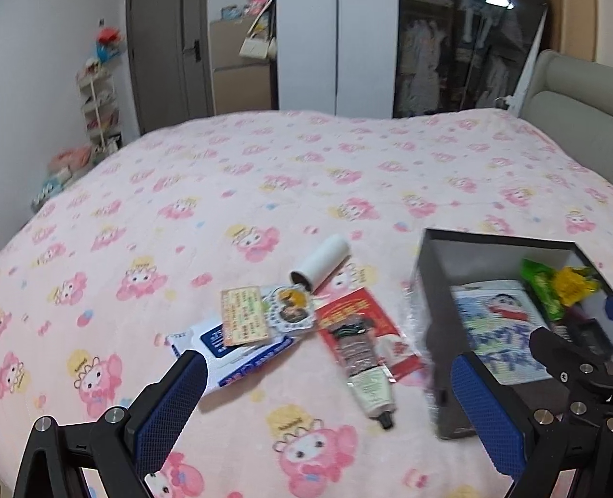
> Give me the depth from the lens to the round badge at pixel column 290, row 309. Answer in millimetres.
372 mm.
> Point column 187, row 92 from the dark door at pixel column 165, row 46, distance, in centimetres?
approx 54.2 cm
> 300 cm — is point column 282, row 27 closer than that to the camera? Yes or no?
yes
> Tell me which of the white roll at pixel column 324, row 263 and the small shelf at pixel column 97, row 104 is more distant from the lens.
The small shelf lies farther out.
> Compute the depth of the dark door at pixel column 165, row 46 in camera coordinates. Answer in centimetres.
Approximately 200.0 cm.
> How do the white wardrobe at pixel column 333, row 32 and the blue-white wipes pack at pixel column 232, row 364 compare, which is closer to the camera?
Pretty sure it's the blue-white wipes pack.
